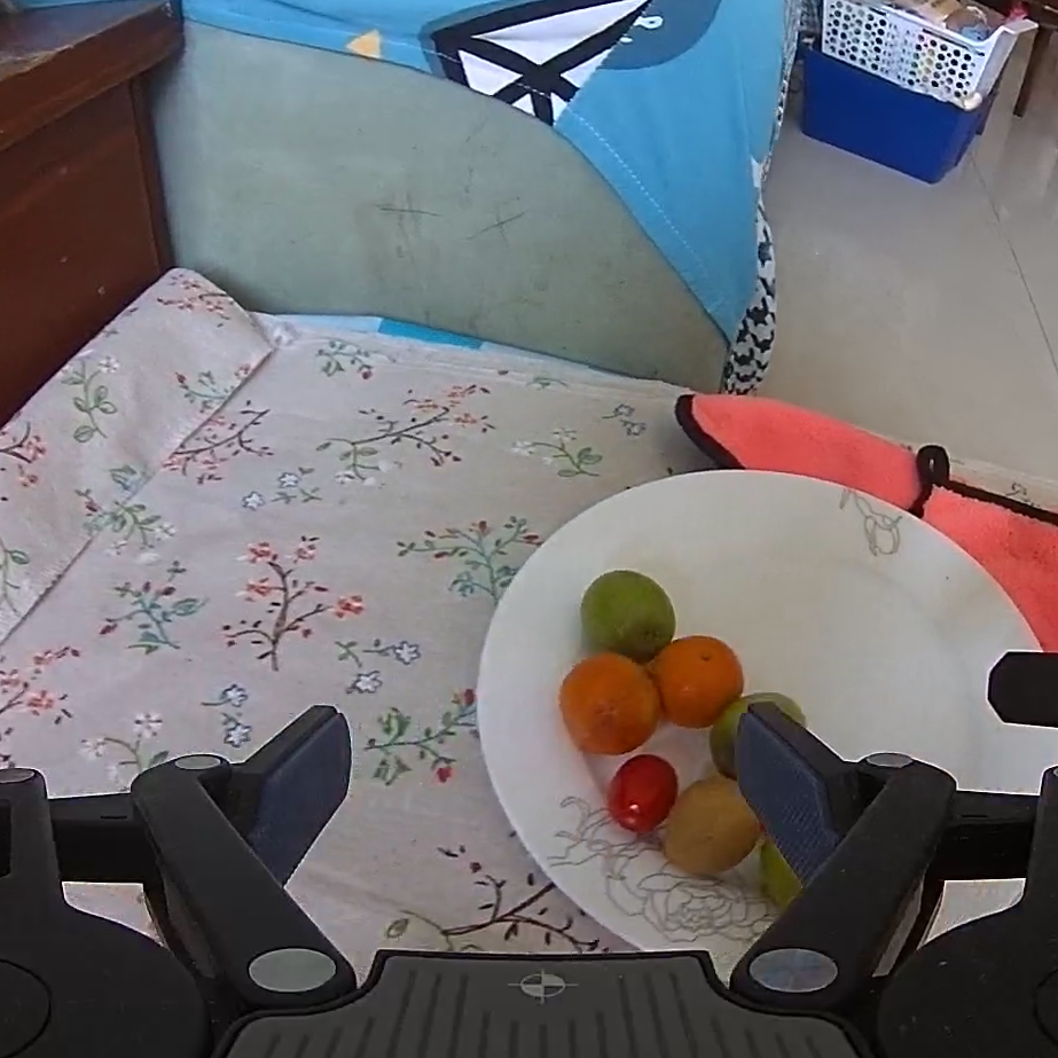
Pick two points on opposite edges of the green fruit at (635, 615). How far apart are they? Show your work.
Real span ≈ 3.3 cm
Edge pixels: (581, 600), (674, 627)
Apparent span = √((674 − 581)² + (627 − 600)²) = 97 px
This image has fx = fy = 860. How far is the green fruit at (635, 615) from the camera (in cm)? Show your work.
Depth = focal length × real span / apparent span = 860 × 3.3 / 97 = 29.3 cm
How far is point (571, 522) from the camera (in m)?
0.32
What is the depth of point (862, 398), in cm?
100.5
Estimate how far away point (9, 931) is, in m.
0.06
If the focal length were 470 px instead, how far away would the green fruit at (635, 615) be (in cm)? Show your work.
Depth = focal length × real span / apparent span = 470 × 3.3 / 97 = 16.0 cm
